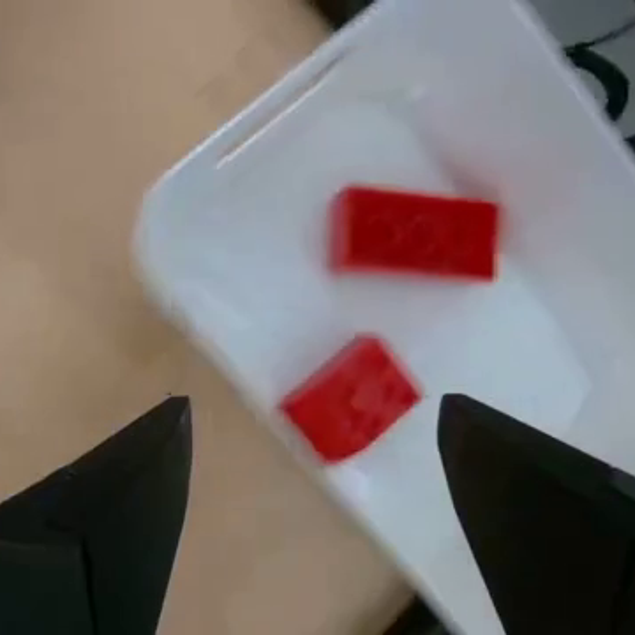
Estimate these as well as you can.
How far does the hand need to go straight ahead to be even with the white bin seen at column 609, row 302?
106 mm.
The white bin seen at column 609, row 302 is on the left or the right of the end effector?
Right.
